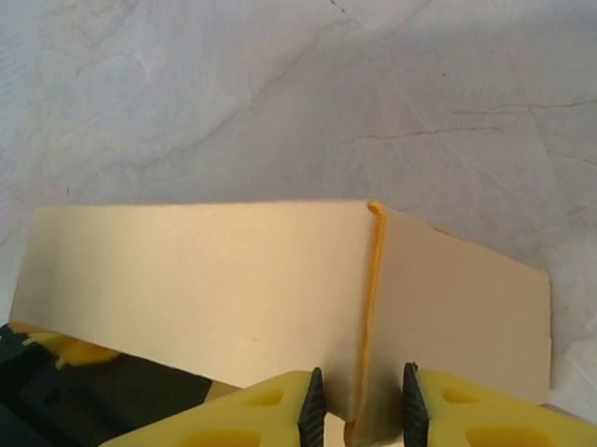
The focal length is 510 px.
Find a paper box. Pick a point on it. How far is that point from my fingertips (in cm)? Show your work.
Where the fingertips would meet: pixel (364, 396), depth ≈ 9.3 cm
Paper box: pixel (238, 293), depth ≈ 11.5 cm
Ahead = object depth - fingertip depth = 11.5 - 9.3 = 2.2 cm
Right of the fingertips ≈ -2.8 cm
Down from the fingertips ≈ -1.5 cm
Distance = sqrt(ahead^2 + right^2 + down^2) = sqrt(2.2^2 + (-2.8)^2 + (-1.5)^2) = 3.9 cm
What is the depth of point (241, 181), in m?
0.27
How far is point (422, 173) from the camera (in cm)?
20.3
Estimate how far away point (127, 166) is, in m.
0.34
